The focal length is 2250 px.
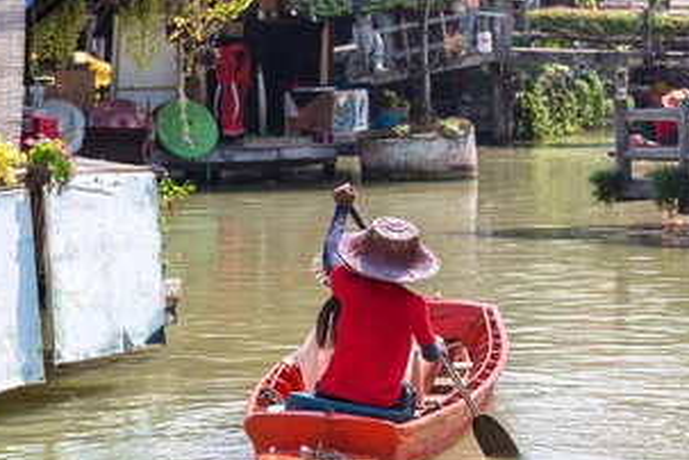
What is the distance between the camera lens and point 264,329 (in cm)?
1590

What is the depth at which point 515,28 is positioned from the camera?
40.0 meters

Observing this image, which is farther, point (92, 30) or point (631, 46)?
point (631, 46)

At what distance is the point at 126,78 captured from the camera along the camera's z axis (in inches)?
1072

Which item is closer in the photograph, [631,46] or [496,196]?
[496,196]

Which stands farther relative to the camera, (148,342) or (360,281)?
(148,342)

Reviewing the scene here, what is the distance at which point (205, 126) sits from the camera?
1037 inches

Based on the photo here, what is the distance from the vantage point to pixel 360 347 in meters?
10.7

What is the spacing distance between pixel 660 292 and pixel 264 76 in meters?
12.6

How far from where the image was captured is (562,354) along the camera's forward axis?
14.7 meters

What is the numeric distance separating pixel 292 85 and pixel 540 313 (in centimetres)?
1339

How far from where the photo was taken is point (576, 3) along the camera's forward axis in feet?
151

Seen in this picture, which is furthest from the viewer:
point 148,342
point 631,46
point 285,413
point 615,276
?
point 631,46

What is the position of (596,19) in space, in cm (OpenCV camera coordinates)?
(461, -385, 4086)

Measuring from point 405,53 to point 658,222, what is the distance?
10507 mm

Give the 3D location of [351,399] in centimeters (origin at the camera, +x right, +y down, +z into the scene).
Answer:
(3, 81, 1077)

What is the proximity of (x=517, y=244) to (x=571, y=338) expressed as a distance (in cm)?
583

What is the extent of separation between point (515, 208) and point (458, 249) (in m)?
4.55

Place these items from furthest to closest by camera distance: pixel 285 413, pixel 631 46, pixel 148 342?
pixel 631 46 → pixel 148 342 → pixel 285 413

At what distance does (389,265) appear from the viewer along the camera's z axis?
10659 millimetres

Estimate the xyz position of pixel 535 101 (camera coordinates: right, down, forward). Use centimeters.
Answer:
(323, -217, 3784)

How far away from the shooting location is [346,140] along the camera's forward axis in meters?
29.7

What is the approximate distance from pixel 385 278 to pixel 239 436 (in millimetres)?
1778
